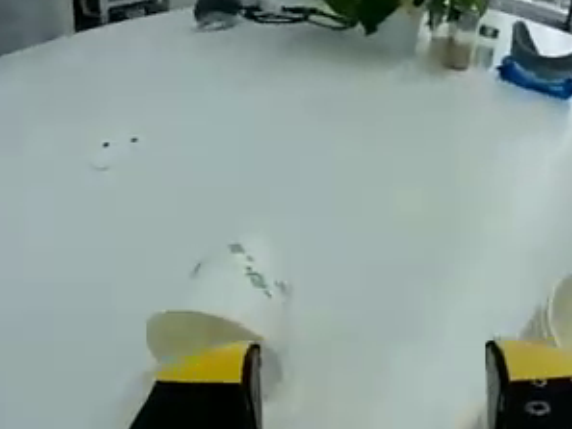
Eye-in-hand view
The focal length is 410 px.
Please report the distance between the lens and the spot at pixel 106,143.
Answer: Estimated at 42.8 centimetres.
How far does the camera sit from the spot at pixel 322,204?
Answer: I'd say 36.0 centimetres.
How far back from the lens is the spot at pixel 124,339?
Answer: About 24.3 centimetres.
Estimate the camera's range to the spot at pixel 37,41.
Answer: Around 75.7 centimetres.
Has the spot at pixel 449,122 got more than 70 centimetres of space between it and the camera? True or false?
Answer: false
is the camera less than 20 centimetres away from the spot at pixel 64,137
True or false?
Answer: false
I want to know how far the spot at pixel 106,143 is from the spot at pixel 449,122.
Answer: Somewhere around 44.0 centimetres.
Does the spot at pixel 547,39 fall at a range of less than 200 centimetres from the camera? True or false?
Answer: true
